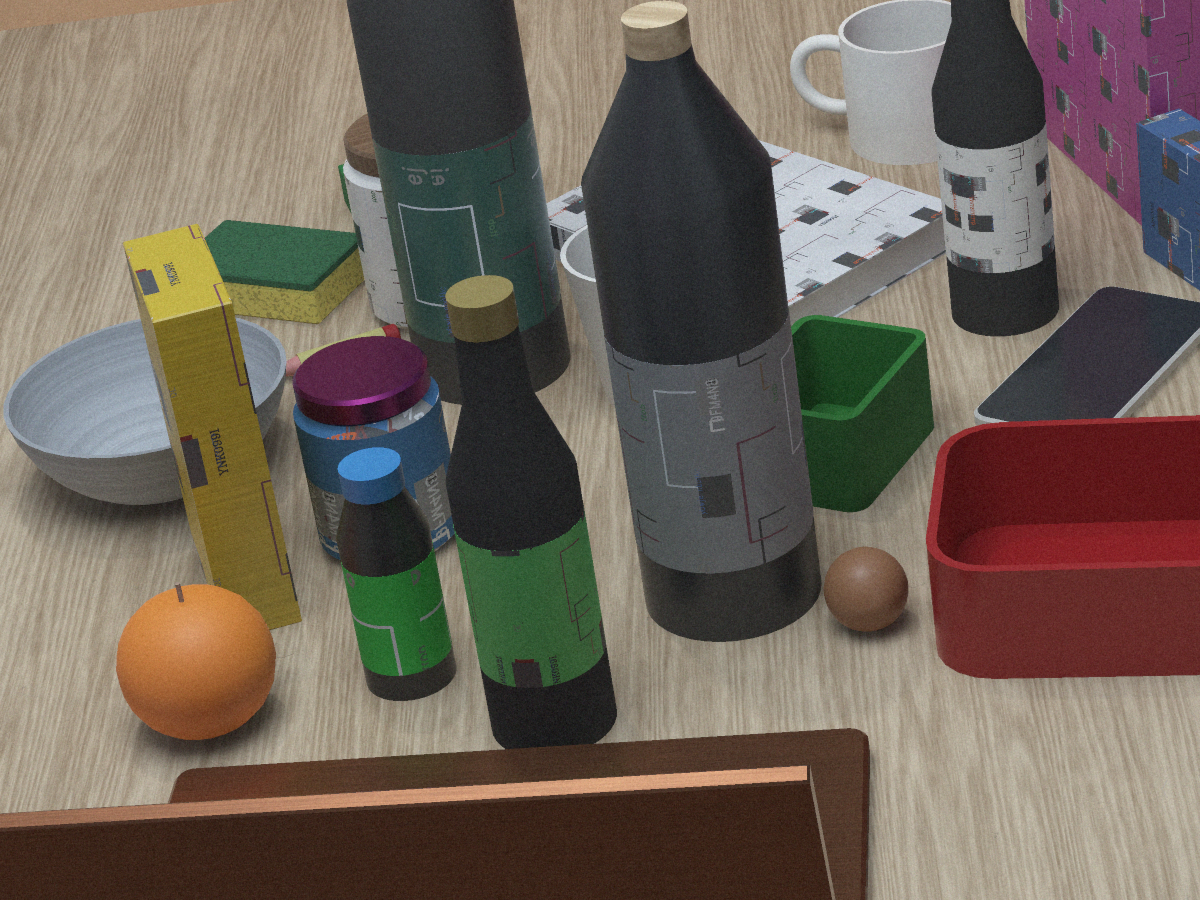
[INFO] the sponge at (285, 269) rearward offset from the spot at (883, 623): 0.37 m
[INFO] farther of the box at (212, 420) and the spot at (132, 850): The box at (212, 420)
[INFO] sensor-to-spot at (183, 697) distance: 1.52 m
